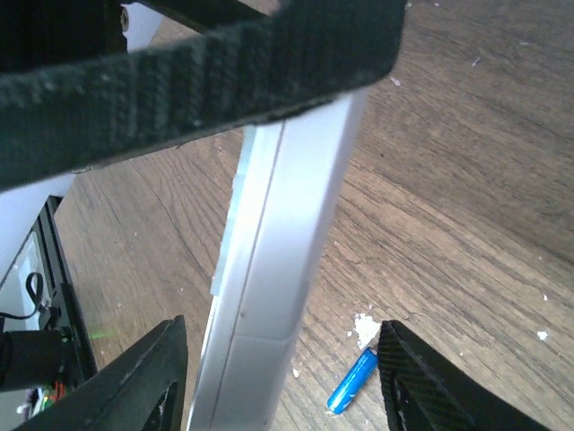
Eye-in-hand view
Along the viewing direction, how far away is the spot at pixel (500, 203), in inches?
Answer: 7.2 in
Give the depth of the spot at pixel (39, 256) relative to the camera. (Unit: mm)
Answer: 559 mm
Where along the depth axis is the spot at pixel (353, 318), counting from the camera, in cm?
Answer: 21.7 cm
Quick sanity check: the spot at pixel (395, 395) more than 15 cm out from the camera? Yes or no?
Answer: no
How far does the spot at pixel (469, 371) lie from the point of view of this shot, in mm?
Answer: 174 mm
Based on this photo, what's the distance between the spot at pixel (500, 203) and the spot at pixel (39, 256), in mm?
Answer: 638 mm
